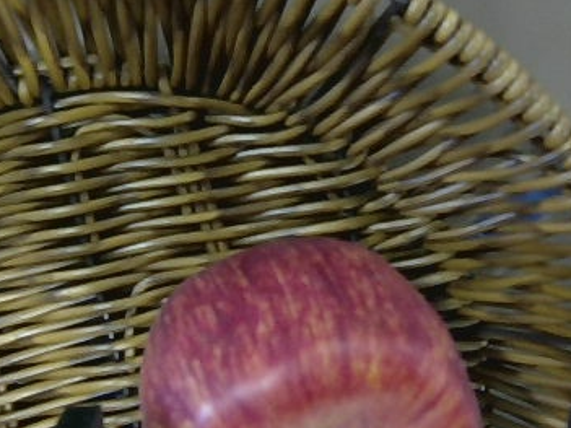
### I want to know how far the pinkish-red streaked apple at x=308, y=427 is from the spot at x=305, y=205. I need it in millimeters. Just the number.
71

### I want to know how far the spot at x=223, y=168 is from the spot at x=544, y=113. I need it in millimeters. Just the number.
77

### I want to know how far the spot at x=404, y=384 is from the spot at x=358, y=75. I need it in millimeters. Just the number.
70

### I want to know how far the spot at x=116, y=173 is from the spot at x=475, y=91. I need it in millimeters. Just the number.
88

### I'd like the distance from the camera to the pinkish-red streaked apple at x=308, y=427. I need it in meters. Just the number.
0.133

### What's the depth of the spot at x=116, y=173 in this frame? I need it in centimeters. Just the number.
18.8

